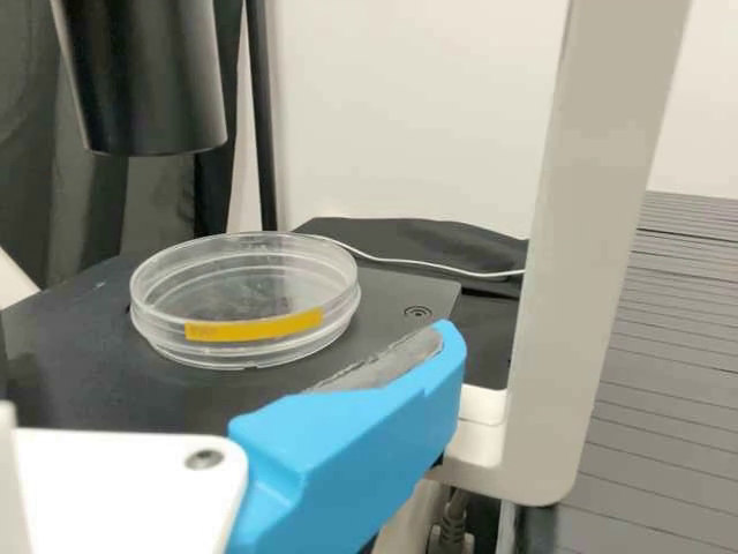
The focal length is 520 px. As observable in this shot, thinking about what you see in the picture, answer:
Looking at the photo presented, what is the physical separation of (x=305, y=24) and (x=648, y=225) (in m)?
0.576

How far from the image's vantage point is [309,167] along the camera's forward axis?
861 mm

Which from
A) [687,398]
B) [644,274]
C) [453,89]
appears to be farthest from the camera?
[453,89]

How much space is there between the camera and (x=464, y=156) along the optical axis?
76.9cm

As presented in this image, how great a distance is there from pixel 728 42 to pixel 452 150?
1.158 ft

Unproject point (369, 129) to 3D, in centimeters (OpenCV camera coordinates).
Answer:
(0.1, -22.6, 80.3)

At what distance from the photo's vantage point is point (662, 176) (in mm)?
688

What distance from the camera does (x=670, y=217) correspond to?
18.57 inches

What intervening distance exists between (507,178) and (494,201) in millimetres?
39

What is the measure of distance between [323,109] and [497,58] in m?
0.270

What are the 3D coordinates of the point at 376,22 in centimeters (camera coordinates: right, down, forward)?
(1.1, -36.1, 74.4)

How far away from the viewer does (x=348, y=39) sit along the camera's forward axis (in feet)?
2.513

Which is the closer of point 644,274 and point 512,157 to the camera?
point 644,274

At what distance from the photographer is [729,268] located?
356 millimetres

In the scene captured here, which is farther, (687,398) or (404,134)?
(404,134)

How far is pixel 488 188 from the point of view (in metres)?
0.772

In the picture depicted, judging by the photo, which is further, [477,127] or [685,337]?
[477,127]

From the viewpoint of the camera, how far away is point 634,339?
0.866ft

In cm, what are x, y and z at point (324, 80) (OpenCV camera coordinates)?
(-6.8, -30.0, 80.0)

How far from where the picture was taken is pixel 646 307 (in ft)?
0.983

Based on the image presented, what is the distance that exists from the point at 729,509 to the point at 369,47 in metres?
0.732

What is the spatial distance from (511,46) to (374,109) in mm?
211

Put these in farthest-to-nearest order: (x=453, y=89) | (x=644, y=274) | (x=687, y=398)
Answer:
(x=453, y=89)
(x=644, y=274)
(x=687, y=398)
